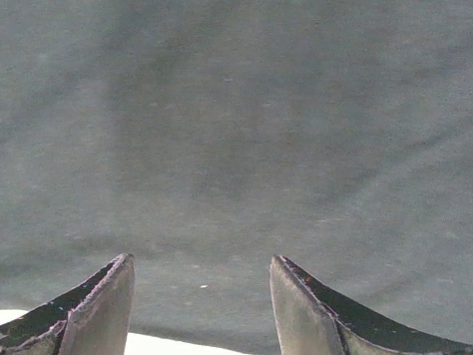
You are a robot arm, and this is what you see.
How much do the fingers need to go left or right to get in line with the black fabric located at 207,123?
Right: 0.3 centimeters

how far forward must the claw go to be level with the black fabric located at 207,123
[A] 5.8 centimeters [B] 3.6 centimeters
A

